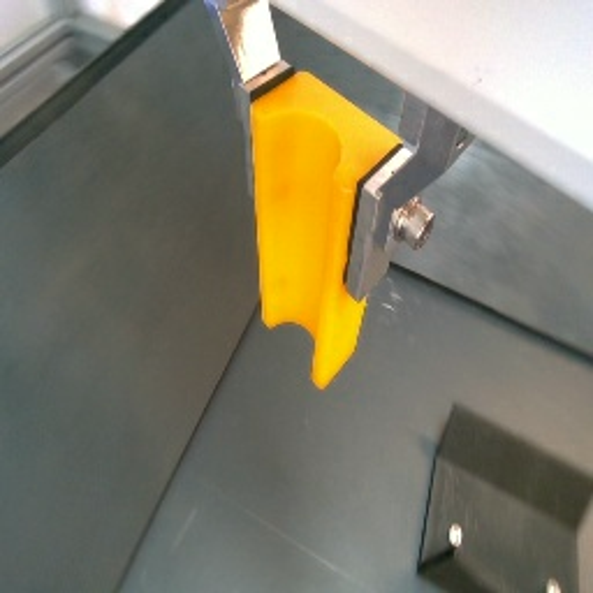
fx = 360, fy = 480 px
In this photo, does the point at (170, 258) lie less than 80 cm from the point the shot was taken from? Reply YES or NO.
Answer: YES.
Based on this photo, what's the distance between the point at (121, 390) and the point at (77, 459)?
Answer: 4.6 cm
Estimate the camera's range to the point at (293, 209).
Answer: Somewhere near 14.9 cm.
